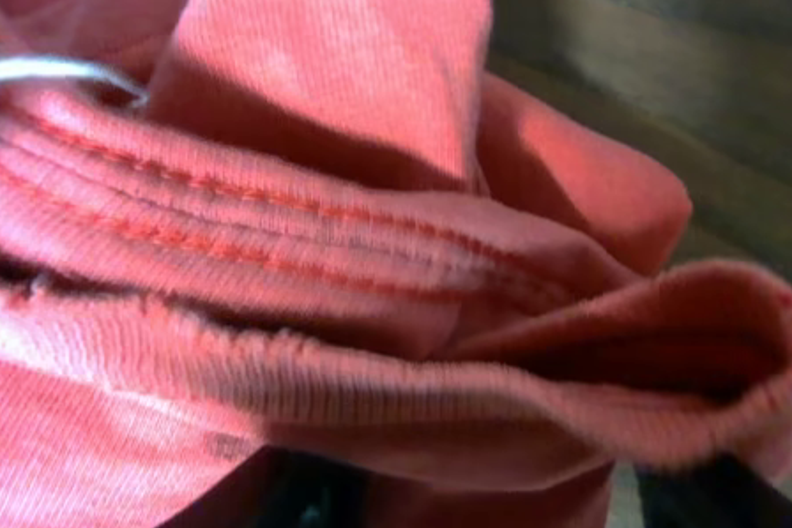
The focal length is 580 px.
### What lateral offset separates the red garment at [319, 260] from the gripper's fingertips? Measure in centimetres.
left: 1.9

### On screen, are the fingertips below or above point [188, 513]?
above

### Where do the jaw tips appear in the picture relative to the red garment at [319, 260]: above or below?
below

